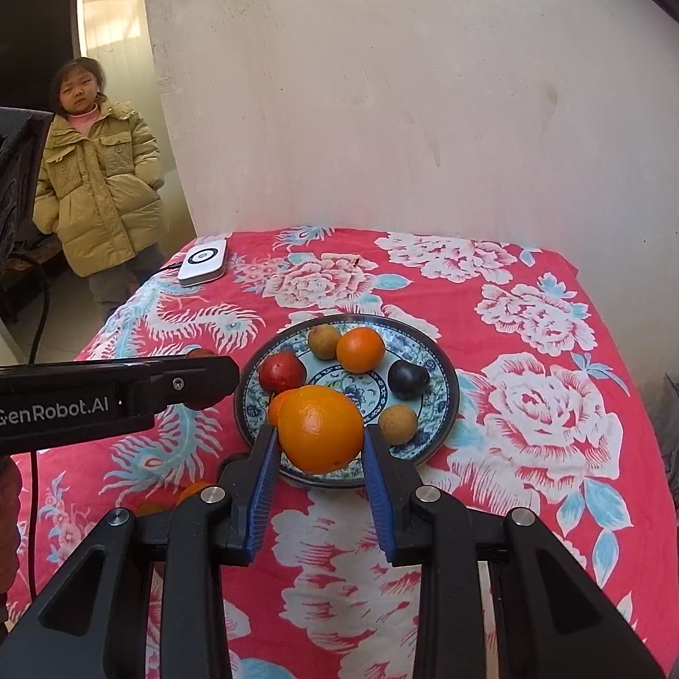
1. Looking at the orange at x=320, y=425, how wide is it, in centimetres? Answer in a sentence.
The orange at x=320, y=425 has a width of 3.1 cm.
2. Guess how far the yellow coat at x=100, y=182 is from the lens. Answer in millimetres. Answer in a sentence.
From the lens, the yellow coat at x=100, y=182 is about 618 mm away.
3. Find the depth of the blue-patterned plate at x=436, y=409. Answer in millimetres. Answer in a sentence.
Relative to the camera, the blue-patterned plate at x=436, y=409 sits at a depth of 192 mm.
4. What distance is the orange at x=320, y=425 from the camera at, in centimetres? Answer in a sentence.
The z-distance from the camera to the orange at x=320, y=425 is 10.8 cm.
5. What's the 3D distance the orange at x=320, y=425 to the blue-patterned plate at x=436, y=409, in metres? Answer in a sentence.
A string stretched from the orange at x=320, y=425 to the blue-patterned plate at x=436, y=409 would measure 0.112 m.
